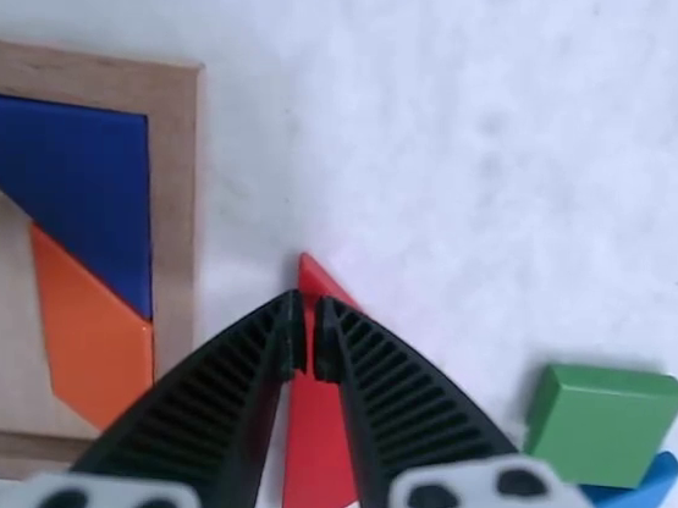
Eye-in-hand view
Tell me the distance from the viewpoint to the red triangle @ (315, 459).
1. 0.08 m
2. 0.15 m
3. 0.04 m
2. 0.15 m
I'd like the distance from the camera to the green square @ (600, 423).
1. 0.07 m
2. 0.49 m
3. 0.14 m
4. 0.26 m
3. 0.14 m
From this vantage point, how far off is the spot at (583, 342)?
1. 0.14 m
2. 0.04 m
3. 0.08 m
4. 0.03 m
1. 0.14 m
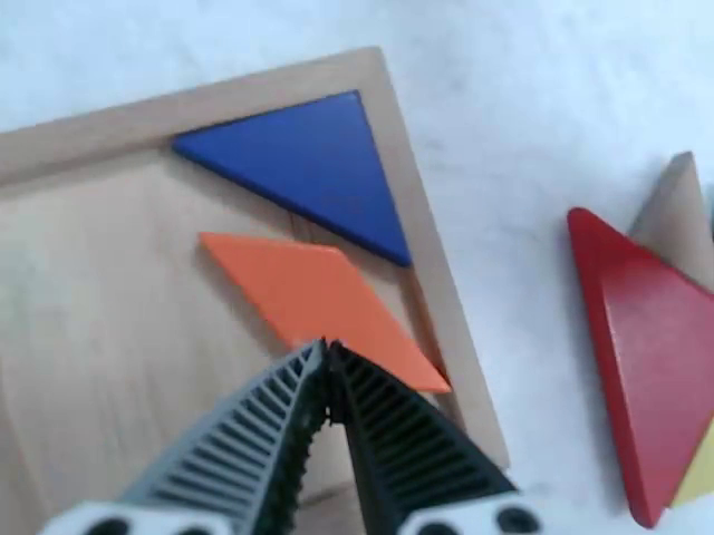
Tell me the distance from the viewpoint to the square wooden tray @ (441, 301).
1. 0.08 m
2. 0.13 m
2. 0.13 m
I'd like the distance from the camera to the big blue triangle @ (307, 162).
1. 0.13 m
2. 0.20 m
1. 0.13 m
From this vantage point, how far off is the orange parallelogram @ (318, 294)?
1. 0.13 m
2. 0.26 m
1. 0.13 m
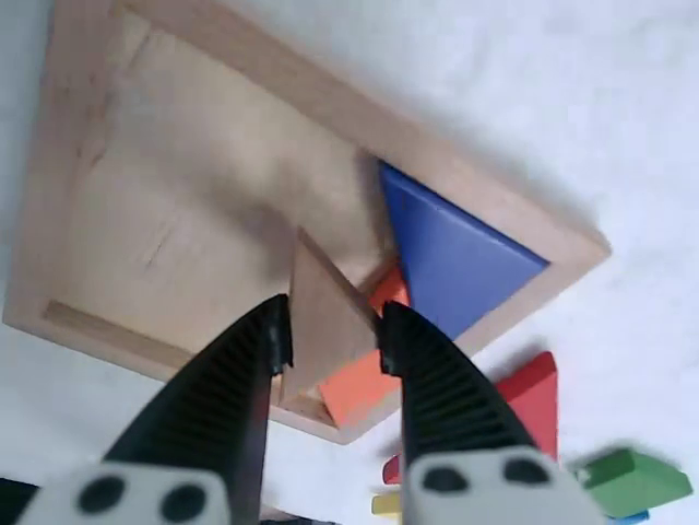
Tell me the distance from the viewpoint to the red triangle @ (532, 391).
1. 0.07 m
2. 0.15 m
2. 0.15 m
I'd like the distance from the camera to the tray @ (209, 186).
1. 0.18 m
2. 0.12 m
2. 0.12 m
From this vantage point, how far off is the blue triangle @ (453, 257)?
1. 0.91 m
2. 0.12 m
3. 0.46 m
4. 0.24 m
2. 0.12 m
